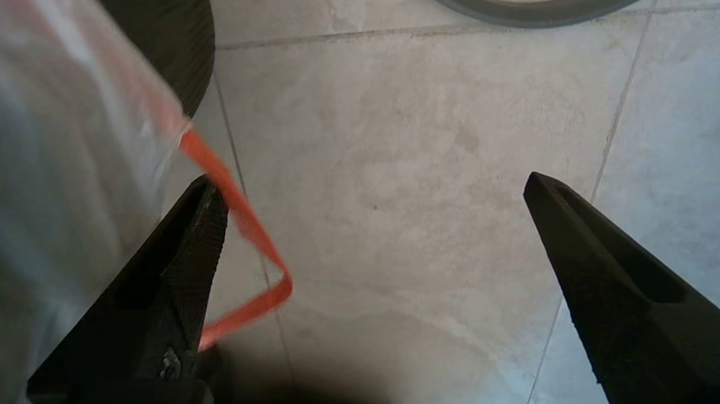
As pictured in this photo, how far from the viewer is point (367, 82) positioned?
29.3cm

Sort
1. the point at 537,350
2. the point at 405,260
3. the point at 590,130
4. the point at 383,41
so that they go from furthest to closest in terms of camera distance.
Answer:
the point at 537,350 → the point at 405,260 → the point at 590,130 → the point at 383,41

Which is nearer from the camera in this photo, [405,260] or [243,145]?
[243,145]

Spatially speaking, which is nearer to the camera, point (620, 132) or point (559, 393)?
point (620, 132)

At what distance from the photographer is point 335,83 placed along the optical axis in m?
0.292

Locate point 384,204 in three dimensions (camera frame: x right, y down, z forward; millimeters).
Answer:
(21, 2, 354)

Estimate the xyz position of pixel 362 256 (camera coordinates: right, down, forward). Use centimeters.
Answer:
(0.2, 5.2, 38.6)

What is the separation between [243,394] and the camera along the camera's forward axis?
0.497 meters

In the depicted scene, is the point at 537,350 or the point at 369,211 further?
the point at 537,350

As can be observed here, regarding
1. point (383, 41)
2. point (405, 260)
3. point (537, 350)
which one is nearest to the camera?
point (383, 41)

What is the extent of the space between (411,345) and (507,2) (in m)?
0.361

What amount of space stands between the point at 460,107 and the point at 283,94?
0.133m

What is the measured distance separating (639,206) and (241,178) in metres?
0.359

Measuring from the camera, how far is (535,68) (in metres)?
0.296

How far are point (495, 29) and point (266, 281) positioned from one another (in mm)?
295

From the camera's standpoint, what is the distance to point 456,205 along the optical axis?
0.360 meters

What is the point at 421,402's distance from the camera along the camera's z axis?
528 mm

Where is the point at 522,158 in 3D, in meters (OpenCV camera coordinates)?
(0.135, -0.036, 0.339)

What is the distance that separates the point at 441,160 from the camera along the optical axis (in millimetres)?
334

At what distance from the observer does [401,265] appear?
1.298 ft

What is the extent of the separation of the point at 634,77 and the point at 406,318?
301 mm

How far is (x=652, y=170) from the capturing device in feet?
1.163

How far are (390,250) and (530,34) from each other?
0.695 feet
